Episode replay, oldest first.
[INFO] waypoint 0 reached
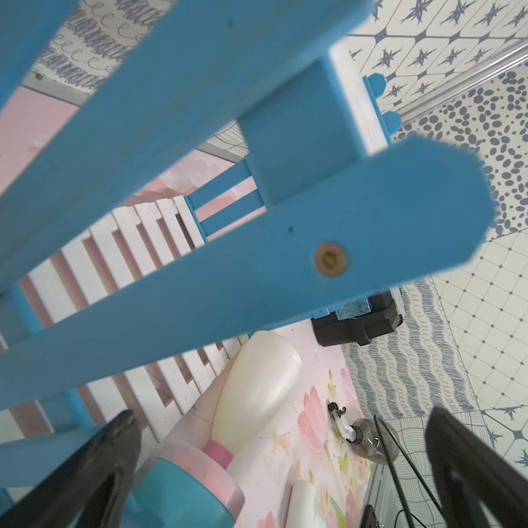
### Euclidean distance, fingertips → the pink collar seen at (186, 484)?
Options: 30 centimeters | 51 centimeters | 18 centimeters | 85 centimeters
18 centimeters

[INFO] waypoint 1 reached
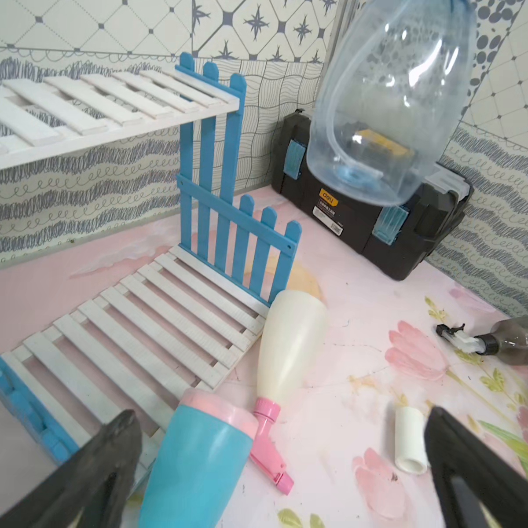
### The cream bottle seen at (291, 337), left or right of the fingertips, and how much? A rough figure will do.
right: 1 centimeter

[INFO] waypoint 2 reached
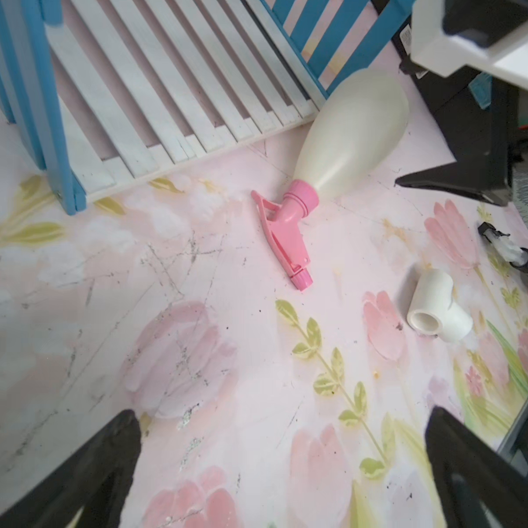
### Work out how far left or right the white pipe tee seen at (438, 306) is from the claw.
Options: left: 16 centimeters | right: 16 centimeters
right: 16 centimeters

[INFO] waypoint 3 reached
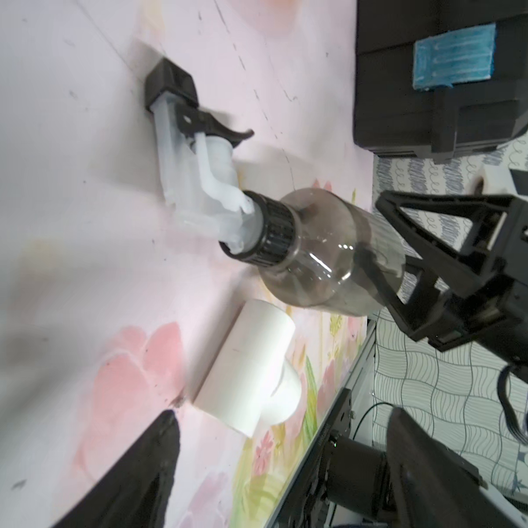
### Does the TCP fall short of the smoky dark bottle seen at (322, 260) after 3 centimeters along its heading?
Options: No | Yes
Yes

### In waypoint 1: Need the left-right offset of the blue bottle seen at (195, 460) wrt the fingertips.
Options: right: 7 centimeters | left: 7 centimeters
left: 7 centimeters

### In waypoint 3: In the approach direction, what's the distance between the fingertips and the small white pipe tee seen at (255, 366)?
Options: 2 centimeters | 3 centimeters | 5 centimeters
5 centimeters

